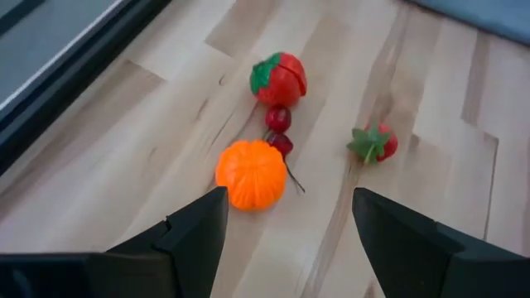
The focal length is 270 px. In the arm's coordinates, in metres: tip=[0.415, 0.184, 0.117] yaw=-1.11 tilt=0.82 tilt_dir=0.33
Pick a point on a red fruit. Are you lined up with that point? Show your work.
Red fruit: at (279, 78)
Where the gripper would land, going straight down: (262, 237)
Offset right in the image ≈ 0.008 m
Offset up in the image ≈ 0.115 m
Image right, in the arm's axes = (cos(yaw), sin(yaw)) = (cos(-1.11), sin(-1.11)) = (0.445, -0.896)
Image up, in the arm's axes = (-sin(yaw), cos(yaw)) = (0.896, 0.445)
Move = offset right · image right + offset up · image up = 0.008 · (0.445, -0.896) + 0.115 · (0.896, 0.445) = (0.107, 0.044) m
New position = tip + move = (0.415, 0.184) + (0.107, 0.044) = (0.522, 0.228) m
Length of the move = √(0.107² + 0.044²) = 0.116 m
Lined up (within 0.02 m)? 0.116 ≥ 0.02, so no
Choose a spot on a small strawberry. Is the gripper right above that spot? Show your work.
Small strawberry: at (374, 142)
Where the gripper would land, going straight down: (262, 237)
Offset right in the image ≈ 0.087 m
Offset up in the image ≈ 0.070 m
Image right, in the arm's axes = (cos(yaw), sin(yaw)) = (cos(-1.11), sin(-1.11)) = (0.445, -0.896)
Image up, in the arm's axes = (-sin(yaw), cos(yaw)) = (0.896, 0.445)
Move = offset right · image right + offset up · image up = 0.087 · (0.445, -0.896) + 0.070 · (0.896, 0.445) = (0.101, -0.047) m
New position = tip + move = (0.415, 0.184) + (0.101, -0.047) = (0.516, 0.137) m
Length of the move = √(0.101² + (-0.047)²) = 0.111 m
Lined up (within 0.02 m)? 0.111 ≥ 0.02, so no
